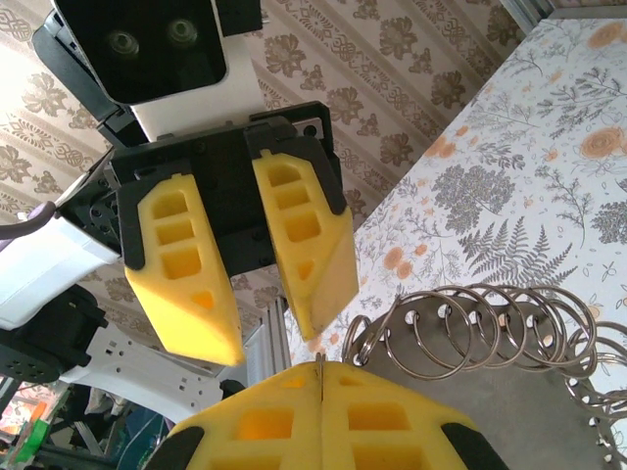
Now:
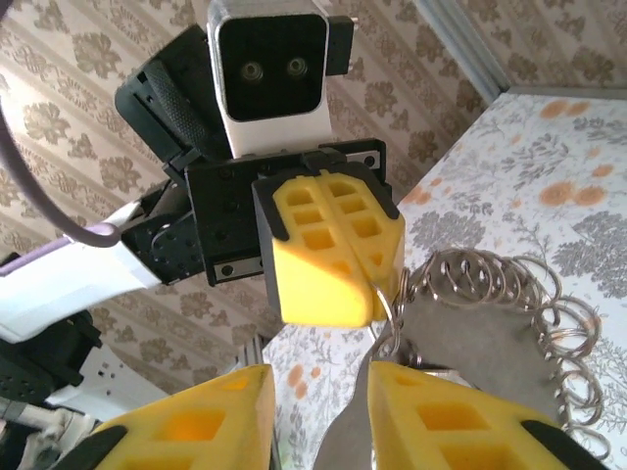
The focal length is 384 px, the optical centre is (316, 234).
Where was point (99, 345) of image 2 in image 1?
[105, 324]
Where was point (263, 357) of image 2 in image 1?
[284, 320]
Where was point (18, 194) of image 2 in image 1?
[27, 170]
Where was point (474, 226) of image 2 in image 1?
[502, 183]
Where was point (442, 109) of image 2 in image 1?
[470, 44]
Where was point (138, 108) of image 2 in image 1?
moved
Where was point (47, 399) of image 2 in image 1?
[60, 379]
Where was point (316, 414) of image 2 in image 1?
hidden
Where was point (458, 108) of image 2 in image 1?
[490, 41]
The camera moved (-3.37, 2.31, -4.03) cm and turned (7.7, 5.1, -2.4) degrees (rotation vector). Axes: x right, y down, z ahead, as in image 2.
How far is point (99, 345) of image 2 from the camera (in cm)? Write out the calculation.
Same point in image 1: (105, 324)
Lens distortion: small
Corrected for the turn = (105, 324) rotated by (-7.7, -5.1, 2.4) degrees = (43, 377)
Parallax in x = 43 − 99 = -56 px
Pixels from centre = 43 − 316 = -273 px
Depth = (focal length × move right − pixels from centre × move ahead) ÷ parallax = (384 × (-3.37) − (-273) × (-4.03)) ÷ (-56) = (-1294.08 − 1100.19) ÷ (-56) = -2394.27 ÷ (-56) = 42.8 cm
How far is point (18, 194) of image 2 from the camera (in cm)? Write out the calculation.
Same point in image 1: (27, 170)
Lens distortion: small
Corrected for the turn = (27, 170) rotated by (-7.7, -5.1, 2.4) degrees = (-23, 206)
Parallax in x = -23 − 18 = -41 px
Pixels from centre = -23 − 316 = -339 px
Depth = (focal length × move right − pixels from centre × move ahead) ÷ parallax = (384 × (-3.37) − (-339) × (-4.03)) ÷ (-41) = (-1294.08 − 1366.17) ÷ (-41) = -2660.25 ÷ (-41) = 64.9 cm
